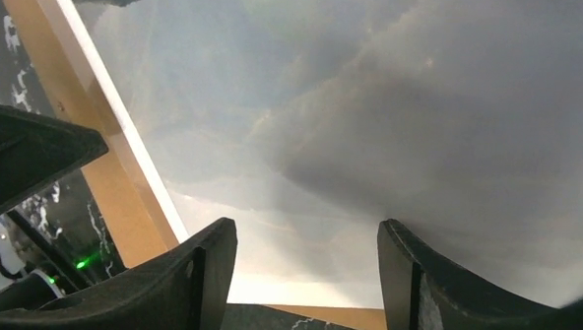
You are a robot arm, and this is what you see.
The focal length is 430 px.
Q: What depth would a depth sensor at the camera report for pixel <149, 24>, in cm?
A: ~19 centimeters.
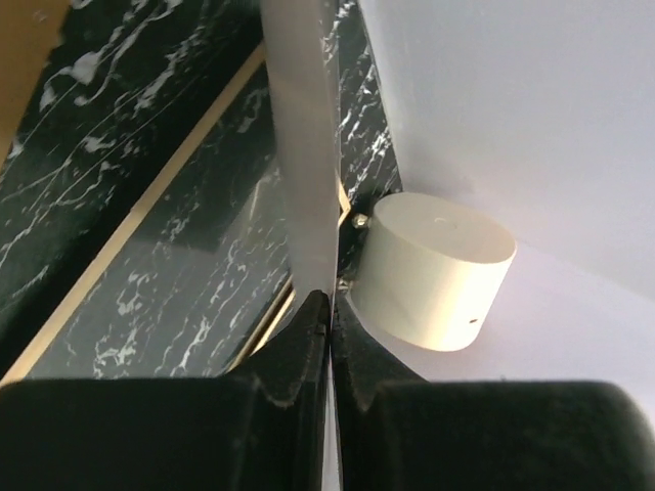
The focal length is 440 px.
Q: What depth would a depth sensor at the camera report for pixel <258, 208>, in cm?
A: ~49 centimeters.
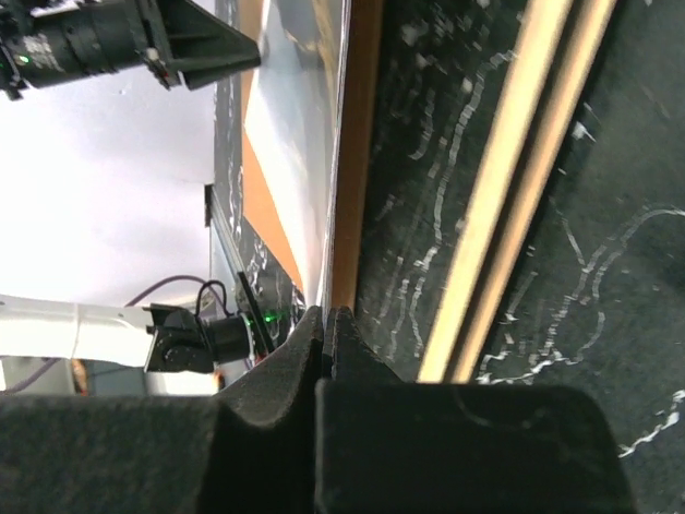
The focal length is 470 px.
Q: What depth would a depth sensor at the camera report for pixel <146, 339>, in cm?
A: ~58 centimeters.
